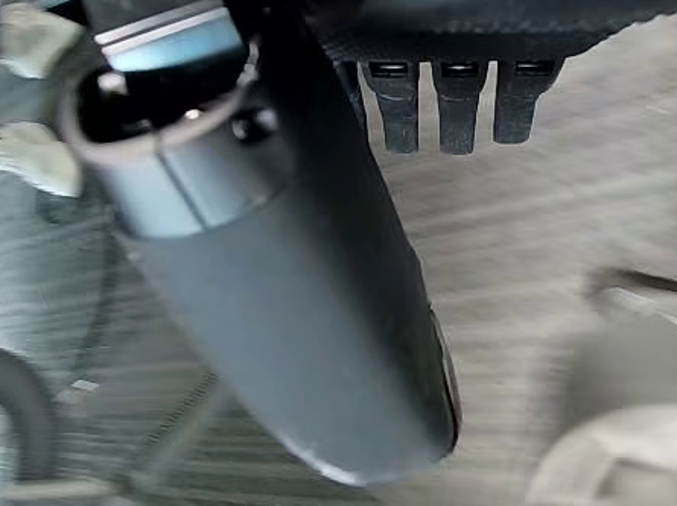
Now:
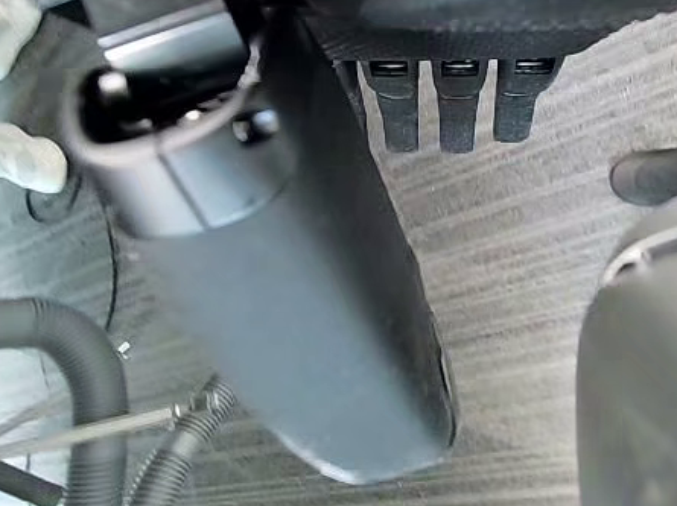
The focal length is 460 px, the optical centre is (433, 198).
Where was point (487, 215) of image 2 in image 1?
[462, 302]
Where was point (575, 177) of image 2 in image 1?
[554, 282]
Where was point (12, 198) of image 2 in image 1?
[27, 196]
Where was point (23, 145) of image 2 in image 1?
[43, 147]
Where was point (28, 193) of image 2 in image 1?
[39, 194]
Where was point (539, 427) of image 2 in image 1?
out of view
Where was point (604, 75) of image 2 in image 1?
[596, 187]
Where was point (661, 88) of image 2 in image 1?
[649, 212]
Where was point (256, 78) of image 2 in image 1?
on the gripper
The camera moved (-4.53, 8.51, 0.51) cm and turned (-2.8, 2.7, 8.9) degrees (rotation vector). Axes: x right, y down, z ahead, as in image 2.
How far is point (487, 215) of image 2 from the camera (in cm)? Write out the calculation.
Match in image 1: (462, 302)
Lens distortion: small
Without the rotation = (462, 302) rotated by (2.8, -2.7, -8.9) degrees = (454, 274)
Disparity in y = 274 - 215 = 59 px
Pixels from centre = 274 - 198 = 76 px
Depth = (focal length * move down - pixels from centre * move ahead) / disparity = (460 * 8.51 - 76 * 0.51) / 59 = (3914.6 - 38.76) / 59 = 3875.84 / 59 = 65.7 cm
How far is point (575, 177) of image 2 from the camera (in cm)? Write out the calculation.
Match in image 1: (554, 282)
Lens distortion: small
Without the rotation = (554, 282) rotated by (2.8, -2.7, -8.9) degrees = (540, 241)
Disparity in y = 241 - 177 = 64 px
Pixels from centre = 241 - 198 = 43 px
Depth = (focal length * move down - pixels from centre * move ahead) / disparity = (460 * 8.51 - 43 * 0.51) / 64 = (3914.6 - 21.93) / 64 = 3892.67 / 64 = 60.8 cm
